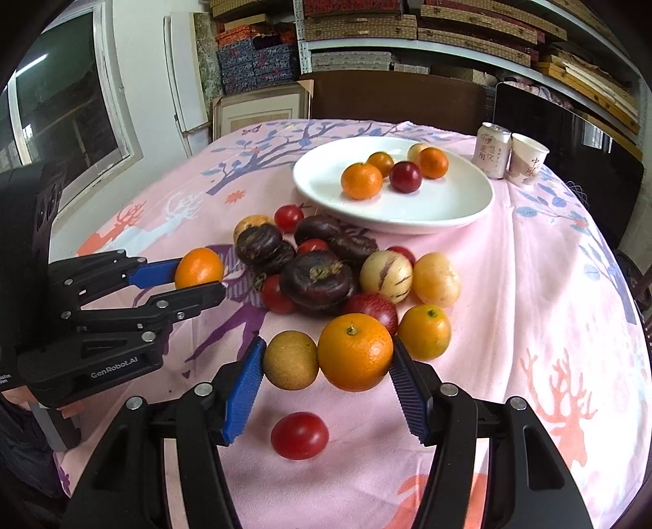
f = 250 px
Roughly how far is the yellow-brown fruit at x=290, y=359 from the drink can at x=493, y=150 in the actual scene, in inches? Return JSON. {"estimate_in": 16.8}
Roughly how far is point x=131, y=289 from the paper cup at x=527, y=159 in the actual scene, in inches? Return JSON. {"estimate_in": 23.2}
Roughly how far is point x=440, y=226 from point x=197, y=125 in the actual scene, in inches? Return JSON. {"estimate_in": 62.7}
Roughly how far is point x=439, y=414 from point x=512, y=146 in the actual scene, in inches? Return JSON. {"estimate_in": 17.4}
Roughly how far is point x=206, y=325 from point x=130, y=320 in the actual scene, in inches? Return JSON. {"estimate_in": 3.7}
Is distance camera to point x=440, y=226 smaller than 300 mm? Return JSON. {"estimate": true}
